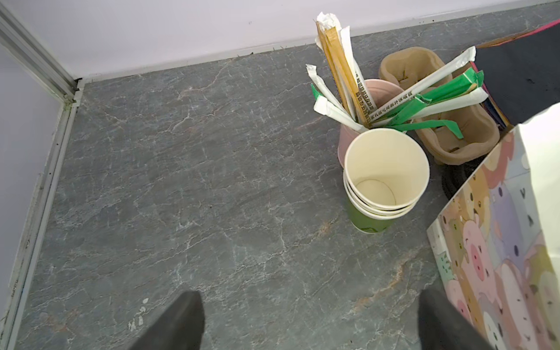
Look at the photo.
Q1. distance camera the spot at pixel (453,172)
Tell me briefly.
A1. Estimated at 0.41 meters.

Q2. Depth to the spot at pixel (339,1), please. Answer in a sentence.
A2. The spot at pixel (339,1) sits about 0.56 meters away.

Q3. In this picture, how far from the camera is the spot at pixel (97,54)? Tell me briefly.
A3. 0.60 meters.

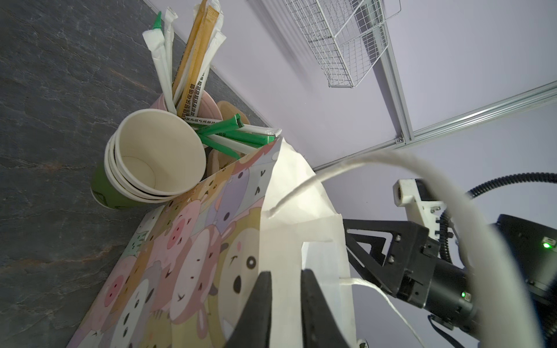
Q4. distance camera the spot at pixel (293,117)
Tell me briefly.
A4. Estimated at 0.69 meters.

Q5. Depth to the spot at pixel (180,234), please. Answer in a sentence.
A5. The spot at pixel (180,234) sits about 0.17 meters away.

Q6. In this picture, how far from the camera is the spot at pixel (362,262)? Tell me briefly.
A6. 0.18 meters.

